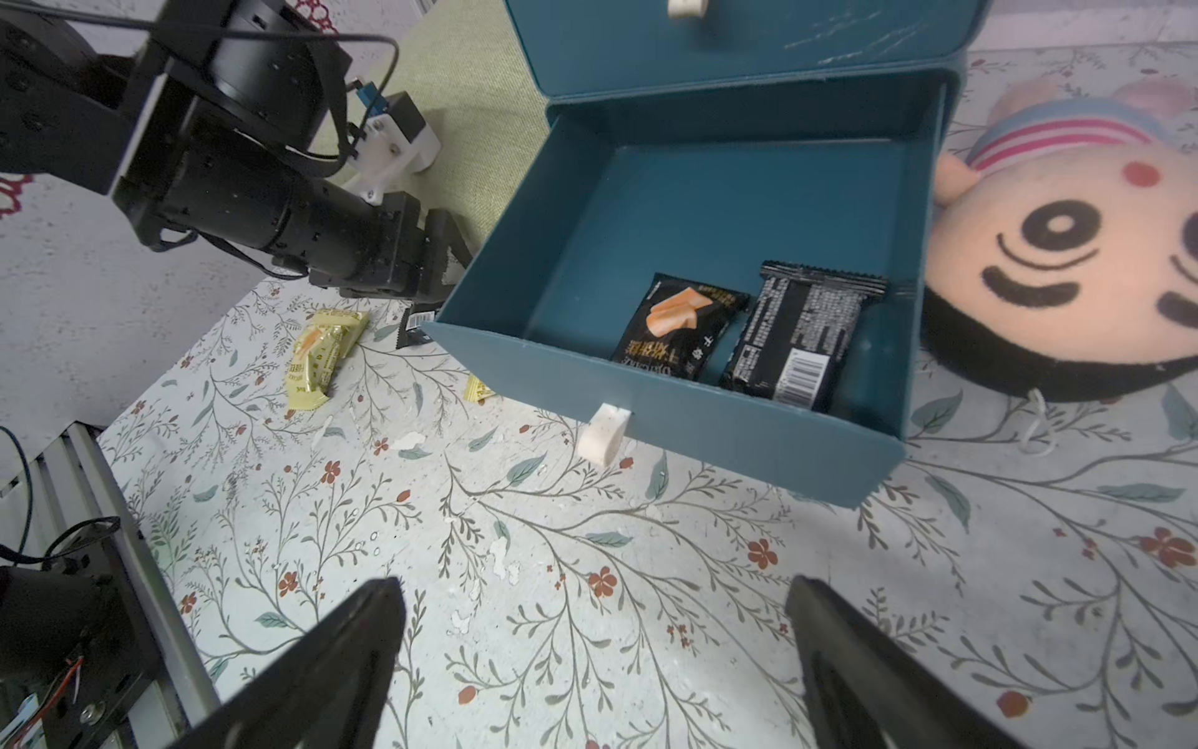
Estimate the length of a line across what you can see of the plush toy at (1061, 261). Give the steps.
True size ~ 15.9 cm
Endpoints: (1061, 100), (1061, 401)
Apparent size = 401 - 100 = 301 px
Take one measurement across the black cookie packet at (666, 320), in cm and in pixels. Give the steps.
True size ~ 4.1 cm
Endpoints: (639, 306), (714, 345)
Apparent size = sqrt((714 - 639)**2 + (345 - 306)**2) = 85 px
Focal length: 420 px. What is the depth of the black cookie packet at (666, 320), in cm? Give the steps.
Distance = focal length * true size / apparent size = 420 * 4.1 / 85 = 20.3 cm
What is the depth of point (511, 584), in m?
0.26
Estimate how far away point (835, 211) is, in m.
0.22
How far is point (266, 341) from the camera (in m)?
0.48
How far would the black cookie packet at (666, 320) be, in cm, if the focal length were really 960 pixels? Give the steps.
Distance = focal length * true size / apparent size = 960 * 4.1 / 85 = 46.3 cm
